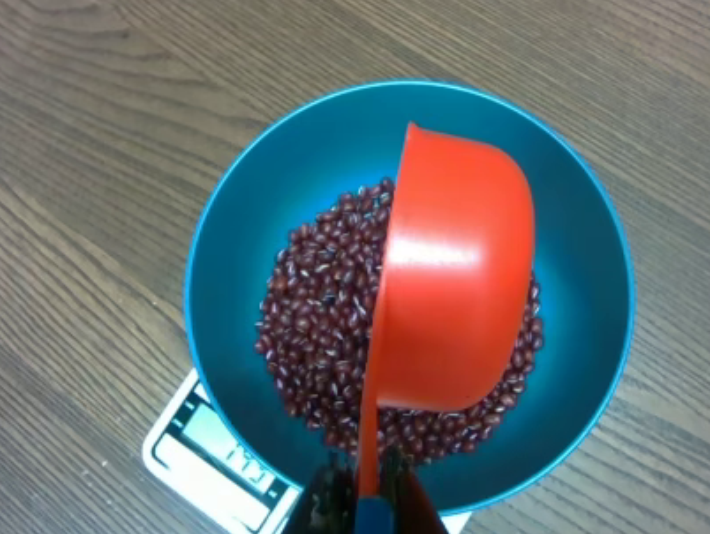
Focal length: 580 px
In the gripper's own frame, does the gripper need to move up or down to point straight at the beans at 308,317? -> For pointing at the beans at 308,317, the required vertical shift in the gripper frame is down.
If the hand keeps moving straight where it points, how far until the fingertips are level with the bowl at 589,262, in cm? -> Moving straight along its axis, the tool tip reaches the level of the bowl at 589,262 after 14.8 cm.
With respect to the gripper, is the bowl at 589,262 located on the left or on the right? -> For alignment with the bowl at 589,262, the direction of travel is right.
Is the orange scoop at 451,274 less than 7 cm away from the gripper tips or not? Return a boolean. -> true
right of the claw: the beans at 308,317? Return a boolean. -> false
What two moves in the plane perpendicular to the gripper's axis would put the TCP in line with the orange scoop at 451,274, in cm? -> The alignment correction needed for the orange scoop at 451,274 in the end effector's frame is 1.3 cm right and 3.0 cm up.
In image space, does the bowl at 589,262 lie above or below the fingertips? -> In the picture, the bowl at 589,262 is above the fingertips.
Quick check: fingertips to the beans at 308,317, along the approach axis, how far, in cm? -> To be level with the beans at 308,317, the gripper must still advance 15.6 cm.
